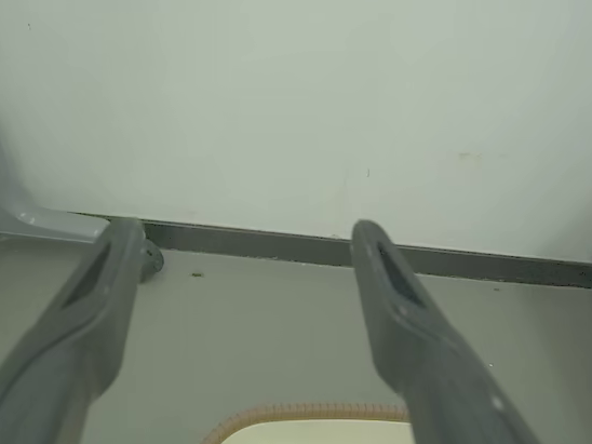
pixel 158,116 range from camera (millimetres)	671
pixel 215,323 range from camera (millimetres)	698
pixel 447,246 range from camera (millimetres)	809
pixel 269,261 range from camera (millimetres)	806
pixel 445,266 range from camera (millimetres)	822
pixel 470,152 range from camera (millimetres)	714
